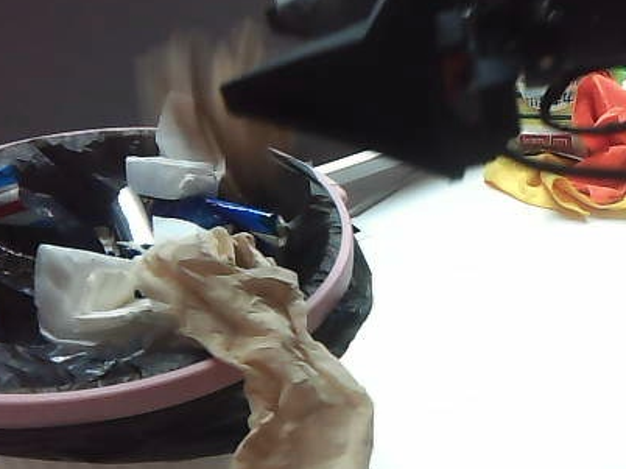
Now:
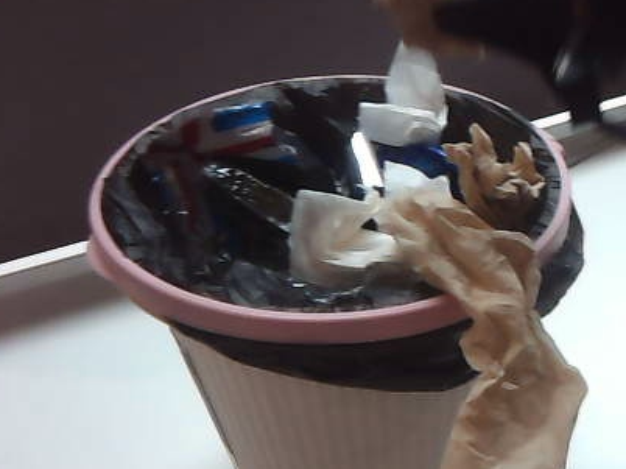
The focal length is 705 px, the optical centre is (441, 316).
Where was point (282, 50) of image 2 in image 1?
[50, 102]
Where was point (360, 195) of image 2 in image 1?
[131, 255]
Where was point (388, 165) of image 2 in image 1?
[156, 221]
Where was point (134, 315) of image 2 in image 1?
out of view
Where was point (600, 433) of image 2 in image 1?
[423, 464]
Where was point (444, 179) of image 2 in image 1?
[222, 232]
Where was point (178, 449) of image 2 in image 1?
out of view
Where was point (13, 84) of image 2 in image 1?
out of view
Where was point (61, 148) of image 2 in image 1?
out of view
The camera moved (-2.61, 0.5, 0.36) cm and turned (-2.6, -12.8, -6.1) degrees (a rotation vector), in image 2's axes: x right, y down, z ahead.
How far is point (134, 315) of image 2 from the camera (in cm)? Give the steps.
Same point in image 1: out of view, so can't triangulate
Depth ≈ 69.3 cm
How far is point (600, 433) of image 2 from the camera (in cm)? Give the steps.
Same point in image 1: (423, 464)
Lens distortion: small
Without the rotation = (423, 464) rotated by (2.6, 12.8, 6.1) degrees = (567, 439)
Shift in x = 567 - 600 = -33 px
Pixels from centre = 567 - 441 = 126 px
Depth = (focal length · move right - pixels from centre · move ahead) / shift = (705 · (-2.61) - 126 · 0.36) / (-33) = (-1840.05 - 45.36) / (-33) = -1885.41 / (-33) = 57.1 cm
